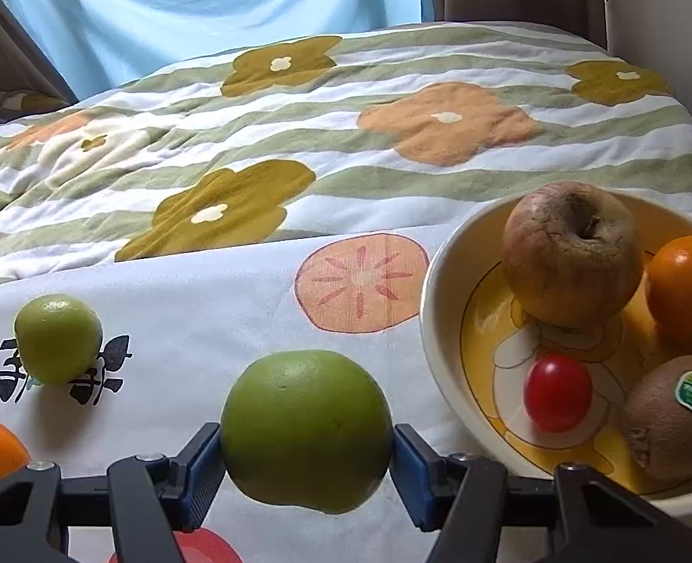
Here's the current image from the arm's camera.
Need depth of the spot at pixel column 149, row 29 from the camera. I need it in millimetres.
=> 1345 millimetres.
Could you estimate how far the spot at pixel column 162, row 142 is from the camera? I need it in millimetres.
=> That's 919 millimetres.
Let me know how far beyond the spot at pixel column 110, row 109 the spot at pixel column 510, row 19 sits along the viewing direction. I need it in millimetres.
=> About 206 millimetres.
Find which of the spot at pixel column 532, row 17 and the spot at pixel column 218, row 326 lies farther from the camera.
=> Looks like the spot at pixel column 532, row 17.
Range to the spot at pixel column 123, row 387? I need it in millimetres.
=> Its depth is about 263 millimetres.
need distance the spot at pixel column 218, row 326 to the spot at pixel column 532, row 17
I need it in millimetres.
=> It's about 1378 millimetres.
